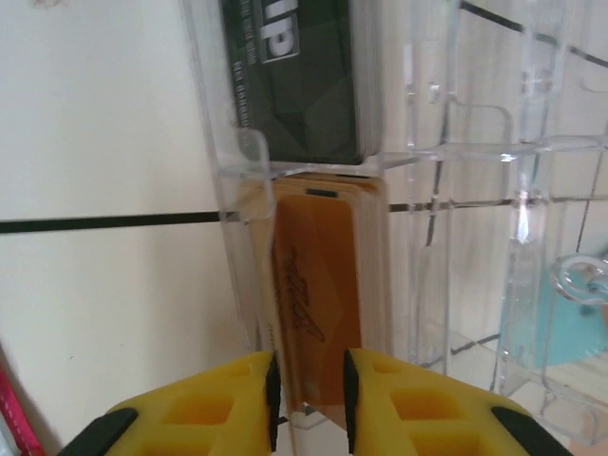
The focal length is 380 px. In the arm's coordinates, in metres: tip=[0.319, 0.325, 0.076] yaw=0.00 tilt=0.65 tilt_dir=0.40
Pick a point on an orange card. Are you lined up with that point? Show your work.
Orange card: pixel (318, 294)
Where the gripper would land if lowered straight down: (216, 293)
Error right in the image ≈ 0.017 m
Error up in the image ≈ 0.010 m
Image right, in the arm's axes = (cos(yaw), sin(yaw)) = (cos(0.00), sin(0.00)) = (1.000, 0.000)
Image up, in the arm's axes = (-sin(yaw), cos(yaw)) = (0.000, 1.000)
Move = error right * image right + error up * image up = 0.017 * (1.000, 0.000) + 0.010 * (0.000, 1.000) = (0.017, 0.010) m
Goal = tip + move = (0.319, 0.325) + (0.017, 0.010) = (0.336, 0.335) m
Length of the move = sqrt(0.017^2 + 0.010^2) = 0.01972 m
Lined up (within 0.02 m)? 0.01972 < 0.02, so yes
